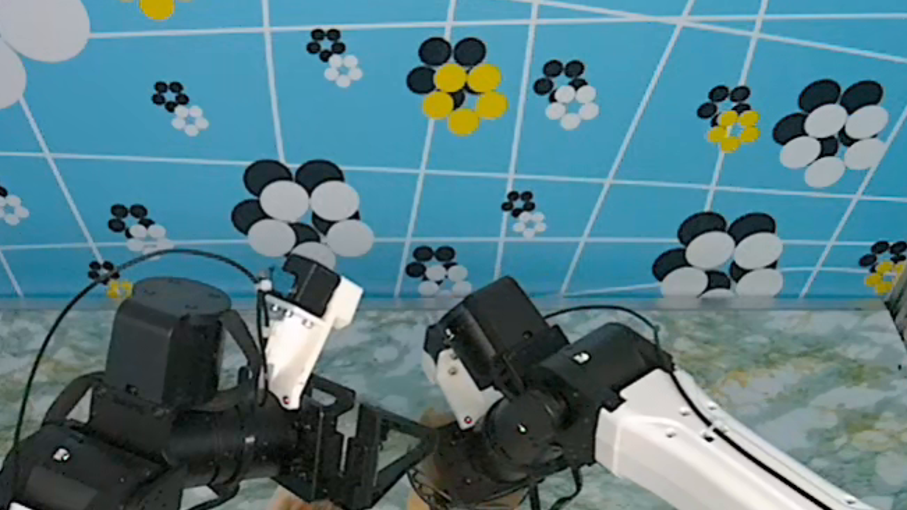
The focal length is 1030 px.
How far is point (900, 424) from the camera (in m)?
1.12
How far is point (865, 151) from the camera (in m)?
1.10
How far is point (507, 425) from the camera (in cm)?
72.5
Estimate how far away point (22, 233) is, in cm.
119.3
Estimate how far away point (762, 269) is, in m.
1.23
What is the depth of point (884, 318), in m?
1.23
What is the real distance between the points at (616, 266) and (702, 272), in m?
0.11
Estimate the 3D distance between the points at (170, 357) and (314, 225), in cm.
66.1
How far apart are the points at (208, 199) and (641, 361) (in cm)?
67.0
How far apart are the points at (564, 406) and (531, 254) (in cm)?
62.0
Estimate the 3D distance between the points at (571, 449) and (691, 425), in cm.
8.5
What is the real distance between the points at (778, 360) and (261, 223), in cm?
61.5
